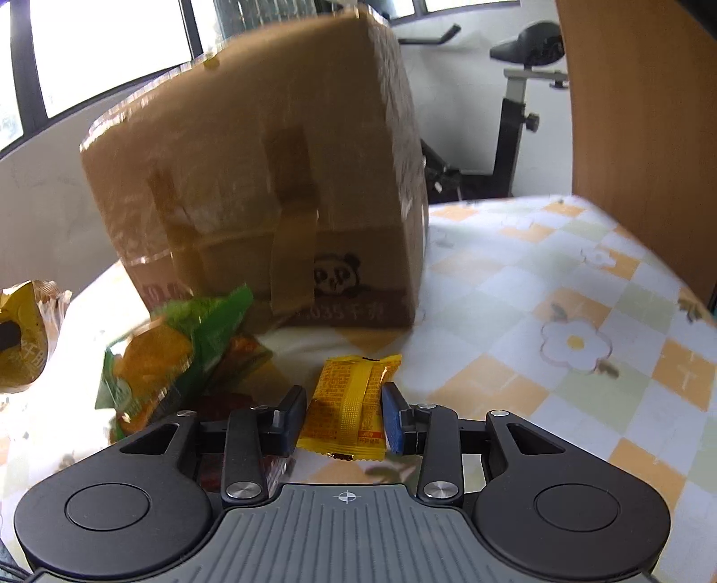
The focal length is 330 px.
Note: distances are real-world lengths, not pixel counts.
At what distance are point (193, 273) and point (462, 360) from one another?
0.218 m

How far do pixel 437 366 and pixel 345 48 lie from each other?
0.203 m

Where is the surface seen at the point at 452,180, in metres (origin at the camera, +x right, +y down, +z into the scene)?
(0.292, -0.365, 0.841)

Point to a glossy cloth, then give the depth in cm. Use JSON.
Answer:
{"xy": [560, 278], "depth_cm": 26.0}

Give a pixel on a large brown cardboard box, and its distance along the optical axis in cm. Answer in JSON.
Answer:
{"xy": [269, 180], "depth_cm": 20.1}

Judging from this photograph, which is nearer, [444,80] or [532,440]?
[532,440]

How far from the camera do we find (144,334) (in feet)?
0.635

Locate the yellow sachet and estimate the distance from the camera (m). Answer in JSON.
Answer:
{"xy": [347, 406], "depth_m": 0.125}

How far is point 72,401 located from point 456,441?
370 mm

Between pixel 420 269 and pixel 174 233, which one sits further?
pixel 420 269

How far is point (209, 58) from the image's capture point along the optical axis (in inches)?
5.86

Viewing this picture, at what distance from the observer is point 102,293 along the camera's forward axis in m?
0.462

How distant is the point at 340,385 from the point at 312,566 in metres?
0.093

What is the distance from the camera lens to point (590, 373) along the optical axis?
0.175 m

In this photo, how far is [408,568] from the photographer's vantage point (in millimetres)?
39

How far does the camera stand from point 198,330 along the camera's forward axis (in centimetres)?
20.2

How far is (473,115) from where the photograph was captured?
1.030 m

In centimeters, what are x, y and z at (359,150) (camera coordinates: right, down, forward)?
(0.8, -9.5, 17.9)

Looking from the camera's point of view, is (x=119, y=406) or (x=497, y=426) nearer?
(x=497, y=426)

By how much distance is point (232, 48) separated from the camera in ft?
0.473
